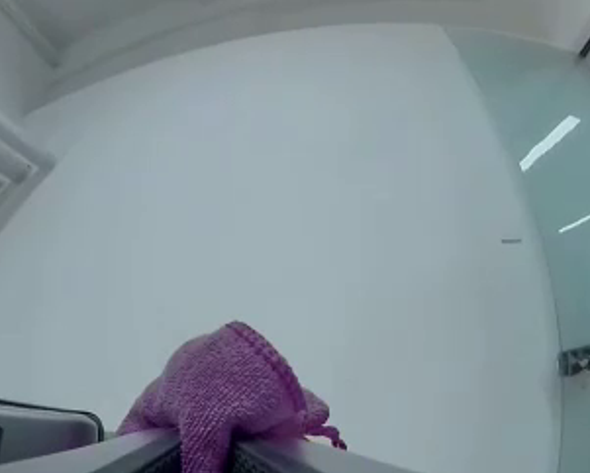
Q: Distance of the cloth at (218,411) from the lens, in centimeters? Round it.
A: Depth: 8 cm.
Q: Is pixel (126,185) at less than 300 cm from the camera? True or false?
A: True
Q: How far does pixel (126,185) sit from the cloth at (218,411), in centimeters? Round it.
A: 121 cm
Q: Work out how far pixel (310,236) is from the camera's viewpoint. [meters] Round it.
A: 0.97 m or so.
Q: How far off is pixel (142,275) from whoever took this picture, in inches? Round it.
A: Somewhere near 37 in.
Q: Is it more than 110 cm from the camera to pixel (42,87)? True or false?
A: True
